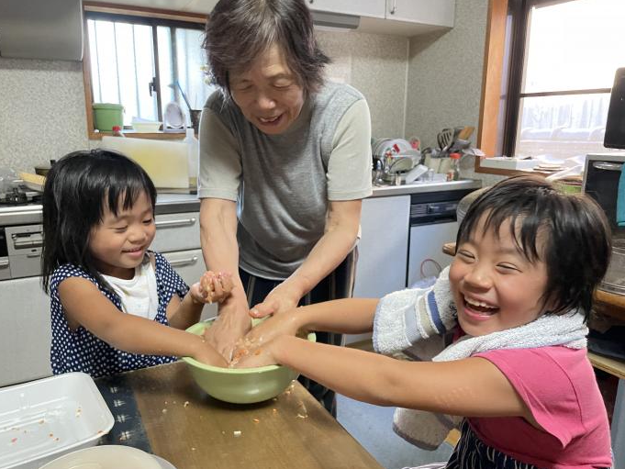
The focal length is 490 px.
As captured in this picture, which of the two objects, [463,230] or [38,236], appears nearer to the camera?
[463,230]

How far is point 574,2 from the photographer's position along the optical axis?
2.66m

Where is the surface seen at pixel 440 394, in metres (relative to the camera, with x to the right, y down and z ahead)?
(0.19, 0.24, 0.73)

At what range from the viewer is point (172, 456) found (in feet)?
2.36

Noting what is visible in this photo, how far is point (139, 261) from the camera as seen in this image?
3.70 ft

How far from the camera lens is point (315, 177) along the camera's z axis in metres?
1.33

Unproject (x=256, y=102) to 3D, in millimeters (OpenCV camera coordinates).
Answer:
(-125, -296, 1096)

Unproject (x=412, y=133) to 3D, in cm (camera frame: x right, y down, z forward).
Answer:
(71, -72, 348)

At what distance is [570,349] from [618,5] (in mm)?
2415

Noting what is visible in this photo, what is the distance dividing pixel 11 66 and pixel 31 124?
0.90 feet

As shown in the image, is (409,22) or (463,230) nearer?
(463,230)

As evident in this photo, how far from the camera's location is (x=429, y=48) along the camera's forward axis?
3.28 meters

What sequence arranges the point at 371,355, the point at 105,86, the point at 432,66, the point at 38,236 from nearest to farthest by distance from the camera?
1. the point at 371,355
2. the point at 38,236
3. the point at 105,86
4. the point at 432,66

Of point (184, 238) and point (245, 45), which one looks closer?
point (245, 45)

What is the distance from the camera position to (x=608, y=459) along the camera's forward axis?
32.0 inches

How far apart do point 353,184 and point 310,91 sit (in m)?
0.26

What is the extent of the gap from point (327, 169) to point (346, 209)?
133 mm

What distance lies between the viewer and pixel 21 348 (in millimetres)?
2088

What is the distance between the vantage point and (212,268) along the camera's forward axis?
124 centimetres

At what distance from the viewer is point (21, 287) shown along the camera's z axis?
2.02 m

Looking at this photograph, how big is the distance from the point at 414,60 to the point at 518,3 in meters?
0.73

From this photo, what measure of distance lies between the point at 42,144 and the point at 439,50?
95.7 inches

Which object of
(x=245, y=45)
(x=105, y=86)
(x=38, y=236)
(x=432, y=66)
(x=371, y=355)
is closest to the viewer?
(x=371, y=355)
